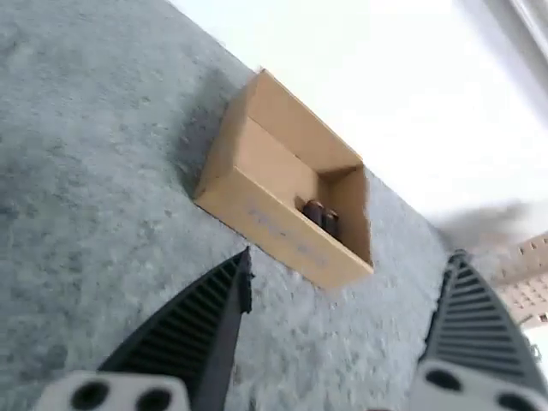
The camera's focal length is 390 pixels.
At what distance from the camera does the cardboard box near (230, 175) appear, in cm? 26.3
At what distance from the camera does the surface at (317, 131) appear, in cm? 40.0
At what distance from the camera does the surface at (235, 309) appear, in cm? 11.2
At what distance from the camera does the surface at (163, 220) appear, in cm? 25.9
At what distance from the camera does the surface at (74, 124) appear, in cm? 24.8
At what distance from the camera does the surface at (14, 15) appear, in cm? 25.8
